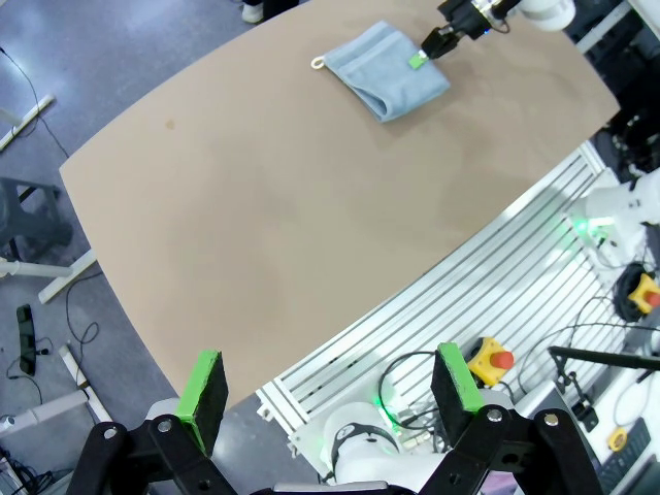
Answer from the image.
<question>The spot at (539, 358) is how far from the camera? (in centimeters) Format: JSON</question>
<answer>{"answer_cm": 76.5}</answer>
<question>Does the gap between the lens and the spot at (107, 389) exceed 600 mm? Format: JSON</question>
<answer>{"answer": true}</answer>
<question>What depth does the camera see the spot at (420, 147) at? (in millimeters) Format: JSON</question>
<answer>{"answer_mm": 657}</answer>
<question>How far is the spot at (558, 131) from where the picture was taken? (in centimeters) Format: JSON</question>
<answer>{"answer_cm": 67.6}</answer>
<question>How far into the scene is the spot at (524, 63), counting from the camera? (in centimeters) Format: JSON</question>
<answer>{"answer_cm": 69.0}</answer>
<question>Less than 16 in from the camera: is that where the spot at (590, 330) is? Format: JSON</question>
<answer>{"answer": false}</answer>
